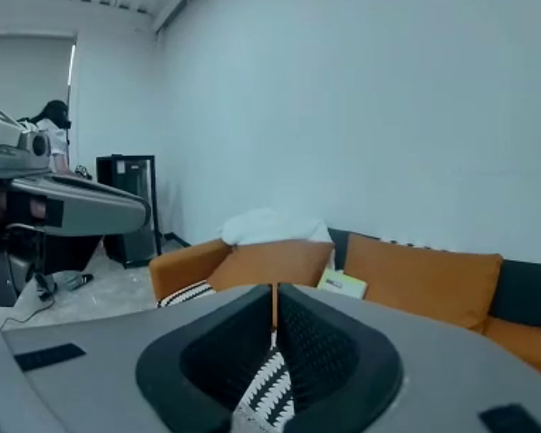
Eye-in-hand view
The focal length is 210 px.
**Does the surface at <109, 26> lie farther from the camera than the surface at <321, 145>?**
Yep

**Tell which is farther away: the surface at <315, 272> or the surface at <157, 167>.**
The surface at <157, 167>

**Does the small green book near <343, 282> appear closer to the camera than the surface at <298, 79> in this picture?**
Yep

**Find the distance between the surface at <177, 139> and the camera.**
196.9 centimetres

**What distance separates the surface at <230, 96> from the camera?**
131.2 centimetres

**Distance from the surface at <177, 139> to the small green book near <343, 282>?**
198.8 centimetres

